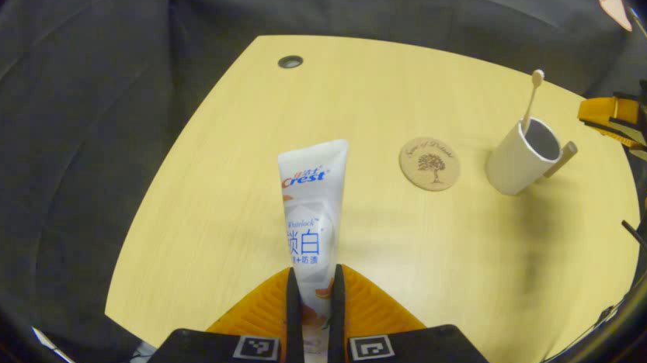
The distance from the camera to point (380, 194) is 36 centimetres.
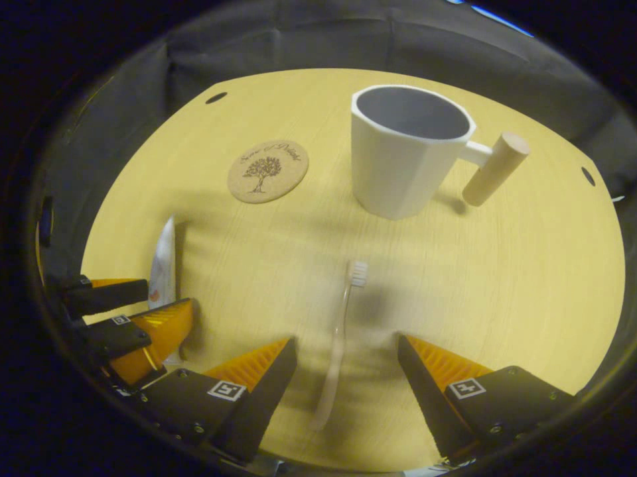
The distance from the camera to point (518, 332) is 13 centimetres.
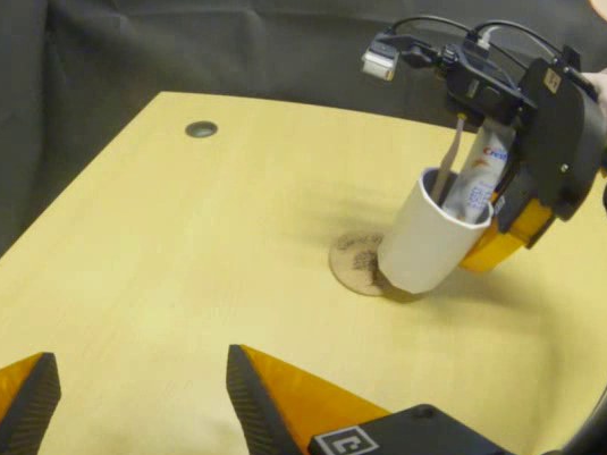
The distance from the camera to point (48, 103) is 69 centimetres.
